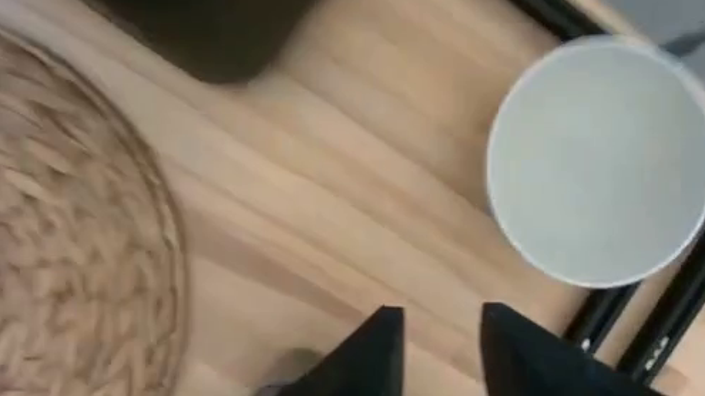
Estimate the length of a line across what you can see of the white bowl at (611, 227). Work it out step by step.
Physical span ≈ 15.3 cm
Edge pixels: (603, 37), (603, 287)
Apparent span = 287 - 37 = 250 px
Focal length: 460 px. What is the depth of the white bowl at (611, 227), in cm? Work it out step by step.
Distance = focal length · physical span / apparent span = 460 · 15.3 / 250 = 28.2 cm
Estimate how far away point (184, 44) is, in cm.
30.8
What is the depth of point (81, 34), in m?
0.304
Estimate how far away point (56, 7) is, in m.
0.301
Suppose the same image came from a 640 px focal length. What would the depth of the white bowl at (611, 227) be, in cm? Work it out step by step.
Distance = focal length · physical span / apparent span = 640 · 15.3 / 250 = 39.2 cm
